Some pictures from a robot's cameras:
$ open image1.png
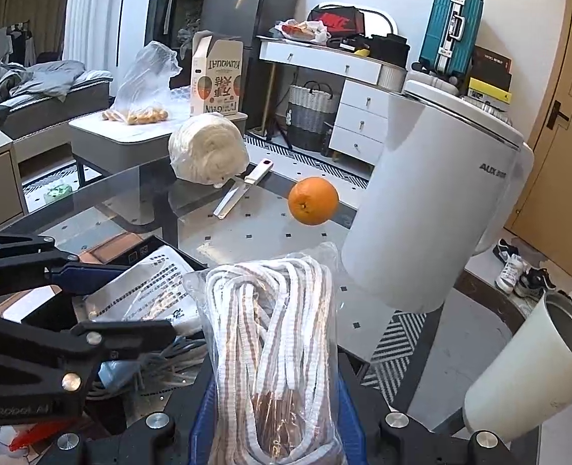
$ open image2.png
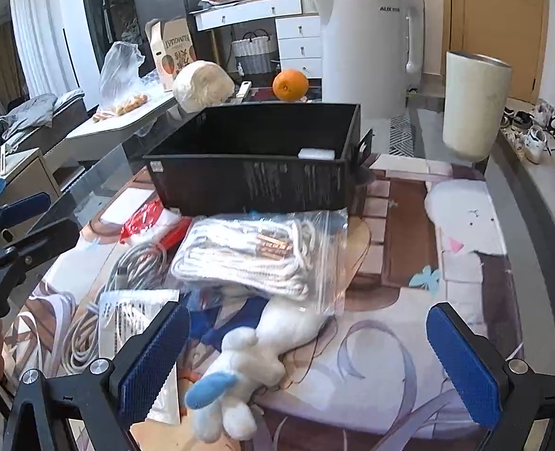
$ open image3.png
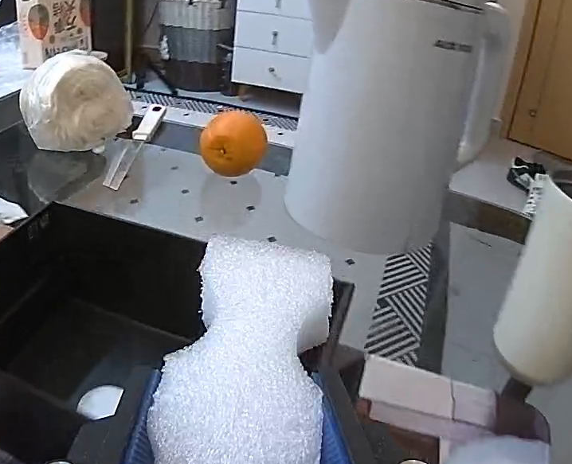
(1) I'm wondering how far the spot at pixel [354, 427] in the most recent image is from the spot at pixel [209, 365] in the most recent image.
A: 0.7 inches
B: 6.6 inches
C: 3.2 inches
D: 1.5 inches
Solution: D
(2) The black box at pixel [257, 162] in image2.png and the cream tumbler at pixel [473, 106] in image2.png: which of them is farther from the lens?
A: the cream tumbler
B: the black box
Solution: A
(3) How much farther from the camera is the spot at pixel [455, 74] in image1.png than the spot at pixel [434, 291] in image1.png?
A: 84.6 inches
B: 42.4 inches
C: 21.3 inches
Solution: B
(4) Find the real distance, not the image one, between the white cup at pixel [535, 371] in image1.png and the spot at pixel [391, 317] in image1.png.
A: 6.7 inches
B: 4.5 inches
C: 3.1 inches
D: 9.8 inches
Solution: A
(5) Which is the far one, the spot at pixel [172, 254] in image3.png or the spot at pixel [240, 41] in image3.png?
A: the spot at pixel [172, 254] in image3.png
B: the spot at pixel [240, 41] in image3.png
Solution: B
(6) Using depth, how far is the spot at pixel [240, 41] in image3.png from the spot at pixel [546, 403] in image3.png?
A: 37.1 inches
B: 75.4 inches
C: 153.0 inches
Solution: B
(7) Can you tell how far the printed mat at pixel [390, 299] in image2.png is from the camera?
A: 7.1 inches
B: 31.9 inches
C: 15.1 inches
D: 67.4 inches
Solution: A
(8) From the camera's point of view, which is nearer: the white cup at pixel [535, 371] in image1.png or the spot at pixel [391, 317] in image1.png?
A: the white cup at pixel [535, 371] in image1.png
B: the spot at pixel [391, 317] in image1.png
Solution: A
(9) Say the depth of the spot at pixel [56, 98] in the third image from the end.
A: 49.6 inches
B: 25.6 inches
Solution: A
